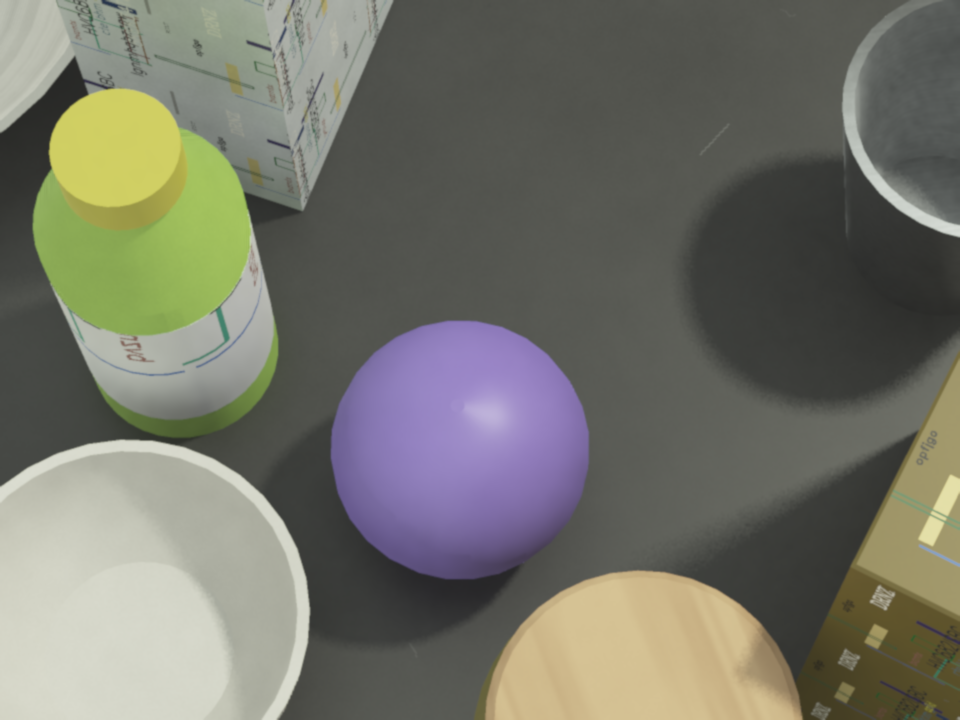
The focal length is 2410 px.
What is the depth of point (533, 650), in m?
0.512
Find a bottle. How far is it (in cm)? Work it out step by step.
Position in the image: (155, 266)
Edge pixels: (57, 297), (251, 226)
Apparent size = sqrt((251 - 57)^2 + (297 - 226)^2) = 207 px
Real size: about 5.0 cm
Depth = focal length * real size / apparent size = 2410 * 5.0 / 207 = 58.2 cm
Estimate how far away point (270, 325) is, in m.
0.646
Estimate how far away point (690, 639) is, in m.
0.513
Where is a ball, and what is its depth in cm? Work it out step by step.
Position in the image: (460, 450)
Edge pixels: (331, 450), (588, 450)
Apparent size = 588 - 331 = 257 px
Real size: about 6.5 cm
Depth = focal length * real size / apparent size = 2410 * 6.5 / 257 = 61.0 cm
